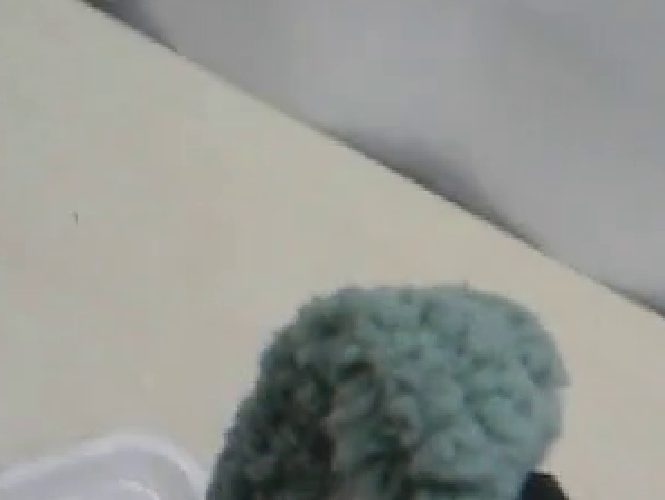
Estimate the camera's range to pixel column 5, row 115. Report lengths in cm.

53.4 cm.

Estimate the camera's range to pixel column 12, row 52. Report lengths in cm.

55.5 cm.

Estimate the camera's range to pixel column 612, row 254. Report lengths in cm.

59.1 cm.

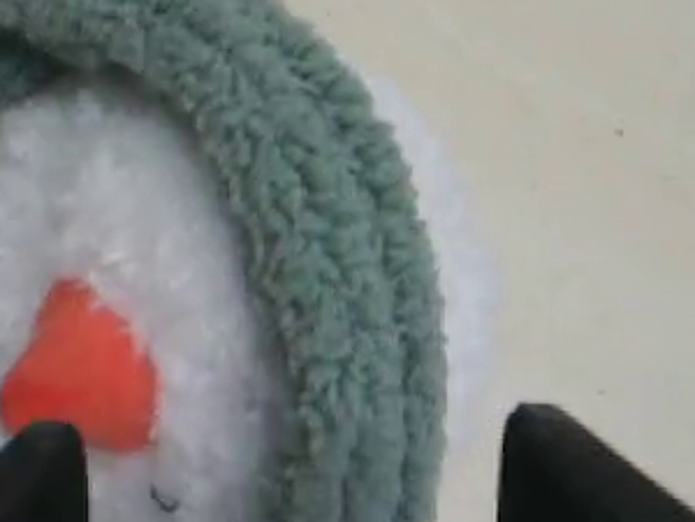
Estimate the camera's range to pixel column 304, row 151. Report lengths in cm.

17.4 cm.

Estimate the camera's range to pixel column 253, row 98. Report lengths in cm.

17.5 cm.

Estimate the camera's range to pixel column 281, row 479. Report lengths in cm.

18.2 cm.

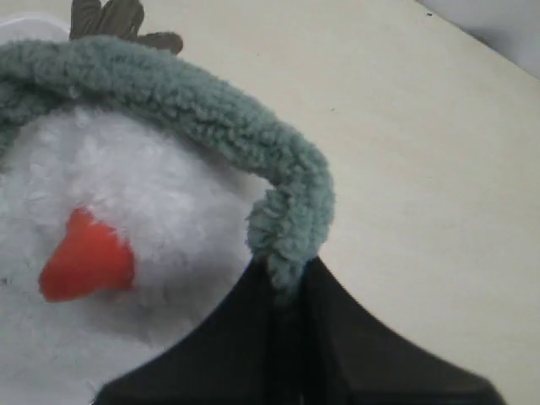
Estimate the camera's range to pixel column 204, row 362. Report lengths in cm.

6.3 cm.

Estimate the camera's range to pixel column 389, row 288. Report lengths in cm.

39.9 cm.

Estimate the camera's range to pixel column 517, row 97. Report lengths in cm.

52.9 cm.

